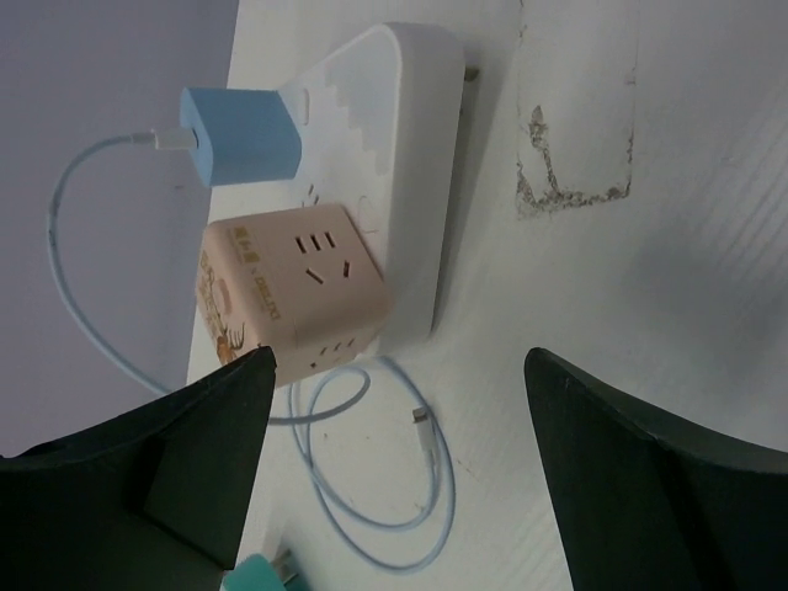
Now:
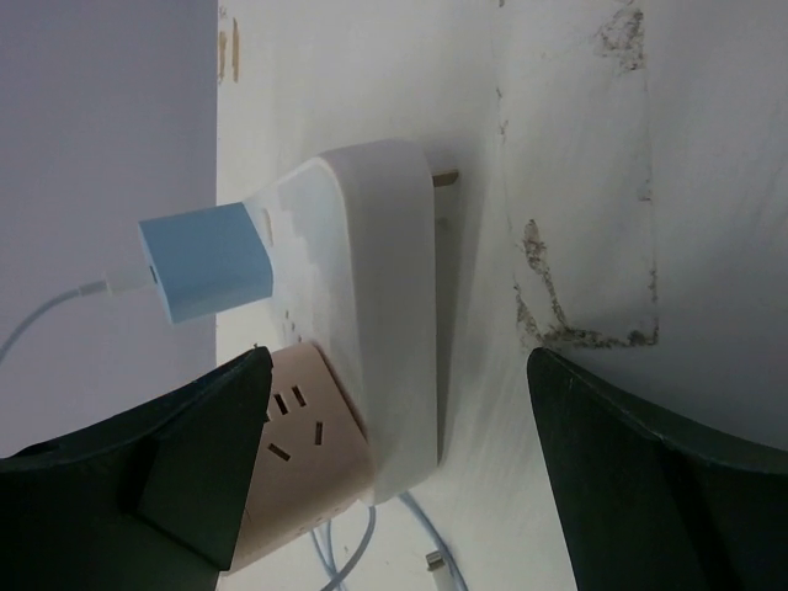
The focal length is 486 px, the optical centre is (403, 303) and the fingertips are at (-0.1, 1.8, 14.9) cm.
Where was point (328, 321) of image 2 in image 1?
[359, 183]
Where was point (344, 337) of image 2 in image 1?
[376, 192]
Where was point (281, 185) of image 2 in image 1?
[331, 60]
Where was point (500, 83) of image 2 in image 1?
out of view
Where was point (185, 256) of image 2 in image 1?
[231, 124]
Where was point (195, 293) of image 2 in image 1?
[238, 158]
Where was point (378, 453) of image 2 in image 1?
[392, 296]
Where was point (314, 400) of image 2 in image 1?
[342, 245]
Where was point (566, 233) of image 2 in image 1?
[566, 116]
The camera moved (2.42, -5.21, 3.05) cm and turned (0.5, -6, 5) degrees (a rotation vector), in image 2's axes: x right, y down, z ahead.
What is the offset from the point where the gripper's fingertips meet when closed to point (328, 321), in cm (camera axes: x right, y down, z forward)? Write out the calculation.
In image 1: (359, 183)
Lens distortion: small
Corrected for the turn = (359, 183) rotated by (-0.5, 6, -5) degrees = (400, 190)
Parallax in y = 190 - 321 = -131 px
Pixels from centre = 190 - 303 = -113 px
Depth = (focal length · move down - pixels from centre · move ahead) / parallax = (486 · (-5.21) - (-113) · 3.05) / (-131) = (-2532.06 - (-344.65)) / (-131) = -2187.41 / (-131) = 16.7 cm
Right of the camera = (x - centre x) · depth / focal length = (328 - 403) · 16.7 / 486 = -2.6 cm
Down from the camera = (y - centre y) · depth / focal length = (321 - 303) · 16.7 / 486 = 0.6 cm
From the fingertips = (right, down, depth) - fingertips = (-2.6, 0.6, 16.7) - (-0.1, 1.8, 14.9) = (-2.5, -1.2, 1.8) cm
Between the fingers? no
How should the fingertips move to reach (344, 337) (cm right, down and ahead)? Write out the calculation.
In image 1: (376, 192)
Lens distortion: small
Corrected for the turn = (376, 192) rotated by (-0.5, 6, -5) degrees = (418, 197)
Parallax in y = 197 - 337 = -140 px
Pixels from centre = 197 - 303 = -106 px
Depth = (focal length · move down - pixels from centre · move ahead) / parallax = (486 · (-5.21) - (-106) · 3.05) / (-140) = (-2532.06 - (-323.3)) / (-140) = -2208.76 / (-140) = 15.8 cm
Right of the camera = (x - centre x) · depth / focal length = (344 - 403) · 15.8 / 486 = -1.9 cm
Down from the camera = (y - centre y) · depth / focal length = (337 - 303) · 15.8 / 486 = 1.1 cm
From the fingertips = (right, down, depth) - fingertips = (-1.9, 1.1, 15.8) - (-0.1, 1.8, 14.9) = (-1.8, -0.7, 0.9) cm
Between the fingers? maybe
